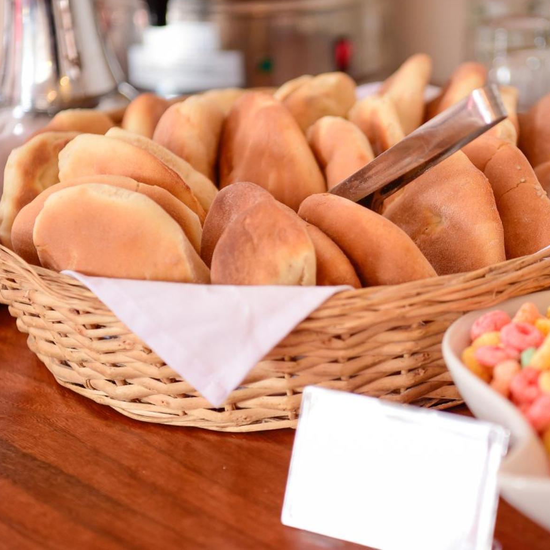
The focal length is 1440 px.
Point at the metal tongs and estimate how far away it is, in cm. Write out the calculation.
Pixel: (423, 149)
Edges: (346, 198), (499, 98)
Span in the image = √((499 - 346)² + (198 - 98)²) = 183 px
Physical span ≈ 10.3 cm
Depth = focal length · physical span / span in the image = 1440 · 10.3 / 183 = 81.0 cm
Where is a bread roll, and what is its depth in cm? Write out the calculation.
Pixel: (110, 180)
Edges: (12, 225), (191, 210)
Span in the image = √((191 - 12)² + (225 - 210)²) = 180 px
Physical span ≈ 10.4 cm
Depth = focal length · physical span / span in the image = 1440 · 10.4 / 180 = 83.2 cm
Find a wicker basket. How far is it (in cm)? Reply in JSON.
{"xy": [307, 355], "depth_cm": 76.8}
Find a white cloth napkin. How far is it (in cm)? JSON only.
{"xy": [248, 311], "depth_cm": 74.7}
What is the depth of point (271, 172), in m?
0.898
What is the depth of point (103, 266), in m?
0.786
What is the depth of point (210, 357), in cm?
75.1
